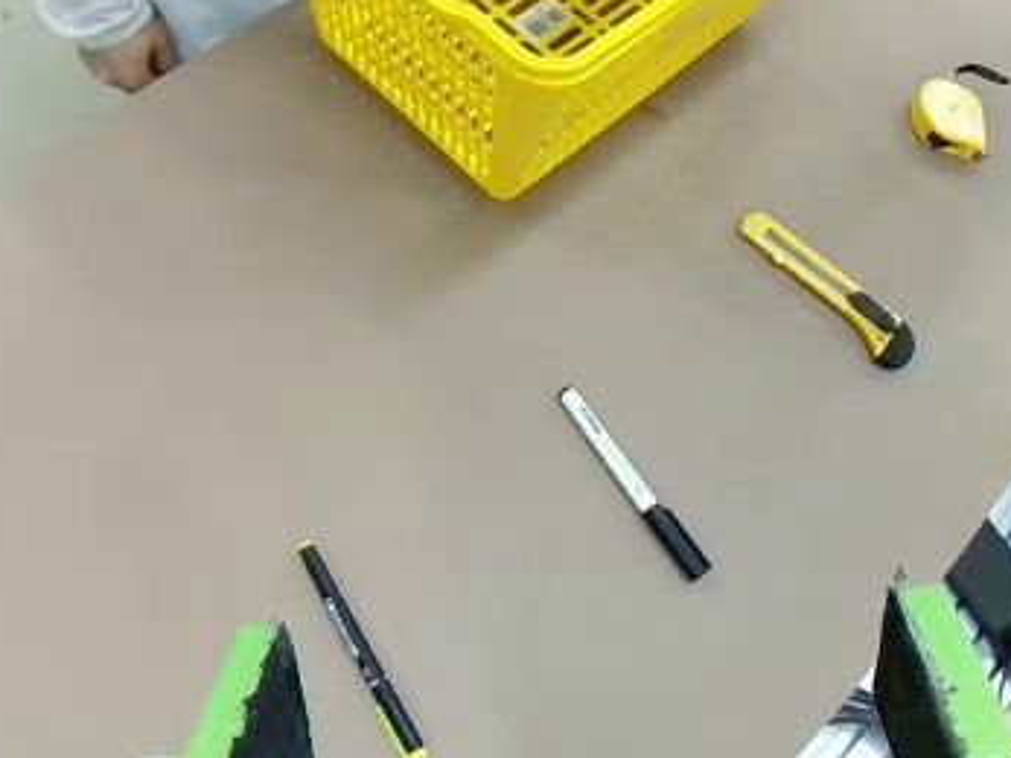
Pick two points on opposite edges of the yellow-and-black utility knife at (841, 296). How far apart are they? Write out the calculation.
True span ≈ 14.6 cm
Endpoints: (754, 213), (908, 360)
Span in the image = √((908 − 754)² + (360 − 213)²) = 213 px
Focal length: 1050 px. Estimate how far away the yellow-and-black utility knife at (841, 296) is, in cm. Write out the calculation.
Depth = focal length × true span / span in the image = 1050 × 14.6 / 213 = 72.0 cm
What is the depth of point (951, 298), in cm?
71.9
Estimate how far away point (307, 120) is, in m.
0.687
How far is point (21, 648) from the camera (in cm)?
52.1
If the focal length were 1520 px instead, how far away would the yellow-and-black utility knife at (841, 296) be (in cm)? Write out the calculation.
Depth = focal length × true span / span in the image = 1520 × 14.6 / 213 = 104.2 cm
